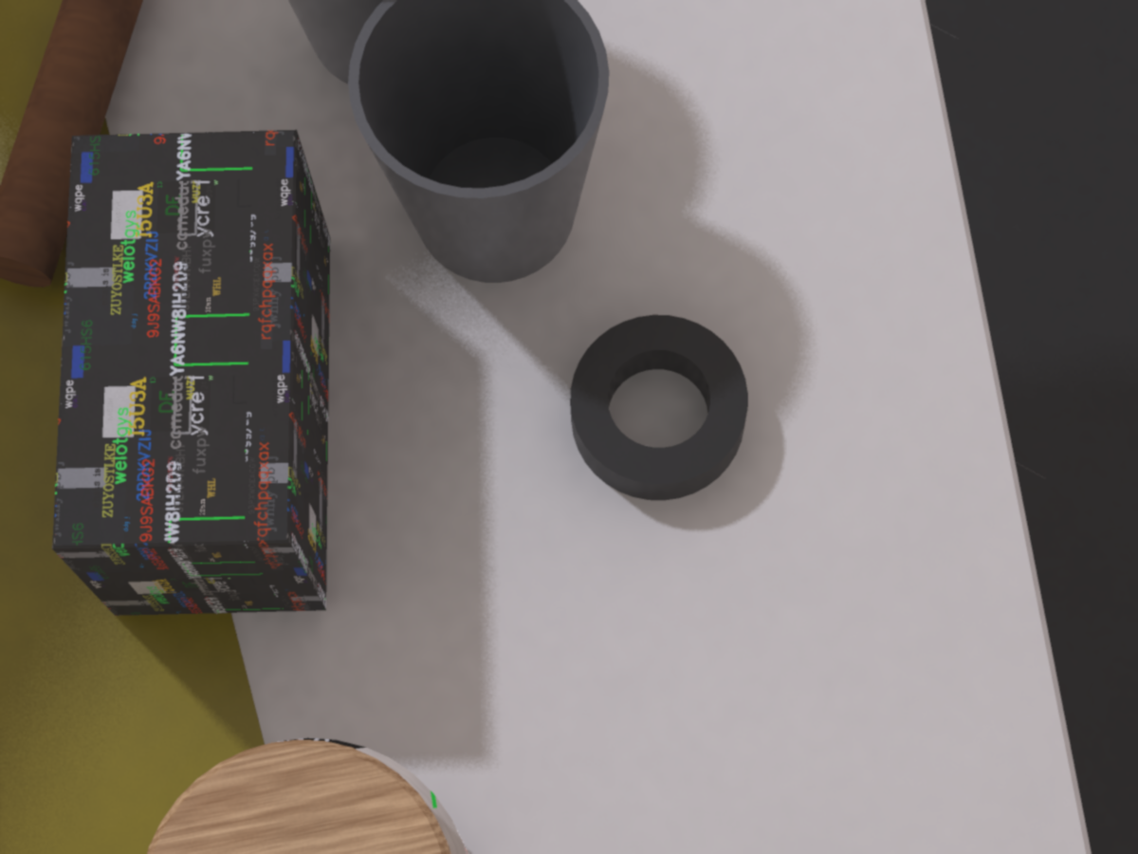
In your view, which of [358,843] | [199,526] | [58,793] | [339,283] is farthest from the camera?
[339,283]

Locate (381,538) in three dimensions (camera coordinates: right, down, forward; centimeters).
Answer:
(-5.9, 3.5, 72.7)

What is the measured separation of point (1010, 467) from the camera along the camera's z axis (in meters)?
0.730

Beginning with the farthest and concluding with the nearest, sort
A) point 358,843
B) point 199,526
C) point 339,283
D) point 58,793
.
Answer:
point 339,283
point 58,793
point 199,526
point 358,843

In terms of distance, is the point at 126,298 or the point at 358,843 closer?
the point at 358,843

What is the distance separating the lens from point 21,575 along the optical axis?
725 millimetres

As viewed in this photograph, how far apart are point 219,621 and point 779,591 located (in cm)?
17.5

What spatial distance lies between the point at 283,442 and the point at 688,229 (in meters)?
0.176

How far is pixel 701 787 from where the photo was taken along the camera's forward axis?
0.702 meters

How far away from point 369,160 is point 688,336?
12.7cm

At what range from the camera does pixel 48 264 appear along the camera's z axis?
738 millimetres

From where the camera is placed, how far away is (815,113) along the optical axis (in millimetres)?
768

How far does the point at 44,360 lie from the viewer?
2.449 feet

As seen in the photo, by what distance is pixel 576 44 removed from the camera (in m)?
0.686

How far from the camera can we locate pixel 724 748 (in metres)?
0.705

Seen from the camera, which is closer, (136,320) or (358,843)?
(358,843)

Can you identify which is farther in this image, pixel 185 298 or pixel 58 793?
pixel 58 793

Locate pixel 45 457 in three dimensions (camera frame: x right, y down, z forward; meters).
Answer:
(-0.167, 0.010, 0.736)

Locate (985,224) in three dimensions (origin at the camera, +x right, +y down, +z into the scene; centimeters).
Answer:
(27.4, -13.3, 152.0)

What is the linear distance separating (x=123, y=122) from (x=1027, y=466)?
2.743ft

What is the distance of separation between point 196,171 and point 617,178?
15.4 centimetres

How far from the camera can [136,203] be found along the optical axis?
0.669m

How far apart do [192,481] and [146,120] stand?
17.7cm
